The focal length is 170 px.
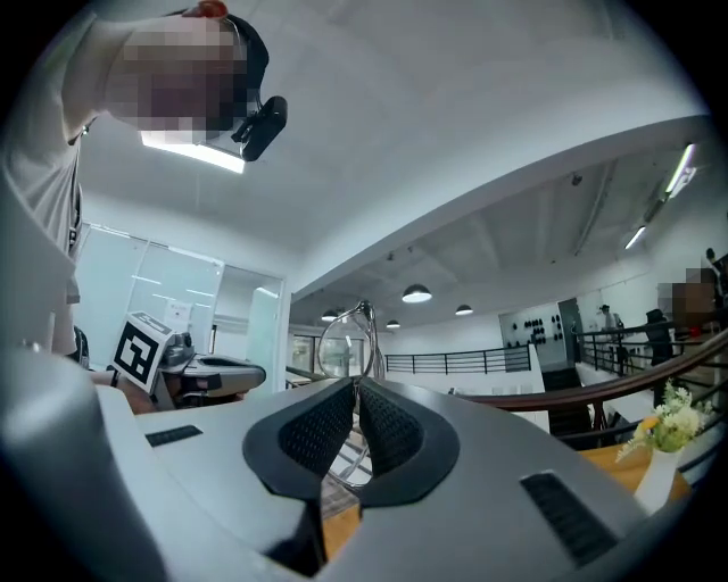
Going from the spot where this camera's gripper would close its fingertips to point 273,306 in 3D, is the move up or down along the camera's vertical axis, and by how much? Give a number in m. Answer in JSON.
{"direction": "down", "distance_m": 0.184}

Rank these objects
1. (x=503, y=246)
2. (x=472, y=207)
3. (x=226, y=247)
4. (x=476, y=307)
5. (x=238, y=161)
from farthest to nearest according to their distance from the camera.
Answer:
1. (x=476, y=307)
2. (x=503, y=246)
3. (x=226, y=247)
4. (x=238, y=161)
5. (x=472, y=207)

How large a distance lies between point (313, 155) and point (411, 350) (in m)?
8.107

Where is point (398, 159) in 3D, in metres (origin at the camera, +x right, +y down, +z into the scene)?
(0.420, -1.463, 1.604)

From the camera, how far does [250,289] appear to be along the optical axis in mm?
2458

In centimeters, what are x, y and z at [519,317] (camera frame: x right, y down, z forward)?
(632.9, 102.6, 540.6)

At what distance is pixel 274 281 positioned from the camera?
8.782ft

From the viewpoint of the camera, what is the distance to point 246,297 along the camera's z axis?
238.4 centimetres

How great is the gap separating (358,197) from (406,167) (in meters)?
0.718

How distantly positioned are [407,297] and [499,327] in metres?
5.104

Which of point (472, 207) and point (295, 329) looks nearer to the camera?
point (472, 207)

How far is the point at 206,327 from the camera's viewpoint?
177.6 cm

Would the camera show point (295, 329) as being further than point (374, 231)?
Yes

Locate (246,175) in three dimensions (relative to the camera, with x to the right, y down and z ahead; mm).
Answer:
(-1827, -1866, 2144)

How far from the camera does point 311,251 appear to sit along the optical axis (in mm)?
2717

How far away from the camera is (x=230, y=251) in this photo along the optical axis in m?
2.272

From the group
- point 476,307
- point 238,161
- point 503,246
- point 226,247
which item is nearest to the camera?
point 238,161

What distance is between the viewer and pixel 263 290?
2618 mm

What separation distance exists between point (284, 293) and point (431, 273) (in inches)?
175.83

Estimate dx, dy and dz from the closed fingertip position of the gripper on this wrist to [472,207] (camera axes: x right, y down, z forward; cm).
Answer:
(83.5, -68.0, 96.1)

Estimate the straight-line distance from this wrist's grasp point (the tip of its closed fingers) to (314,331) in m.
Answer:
6.735

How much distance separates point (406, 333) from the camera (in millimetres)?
8198

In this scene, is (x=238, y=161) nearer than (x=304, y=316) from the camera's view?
Yes

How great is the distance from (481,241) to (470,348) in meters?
4.374

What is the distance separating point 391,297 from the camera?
7164 millimetres

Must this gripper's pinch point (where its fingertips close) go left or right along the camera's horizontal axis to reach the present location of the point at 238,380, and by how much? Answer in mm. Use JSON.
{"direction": "left", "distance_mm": 156}

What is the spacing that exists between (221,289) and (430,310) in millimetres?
7100
